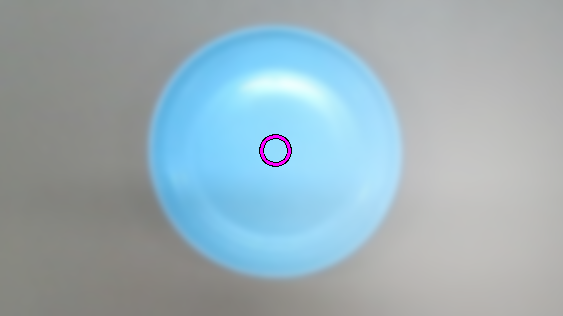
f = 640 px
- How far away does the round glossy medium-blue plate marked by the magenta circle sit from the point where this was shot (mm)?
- approximately 517 millimeters
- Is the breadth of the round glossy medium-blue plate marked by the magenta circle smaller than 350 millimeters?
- yep
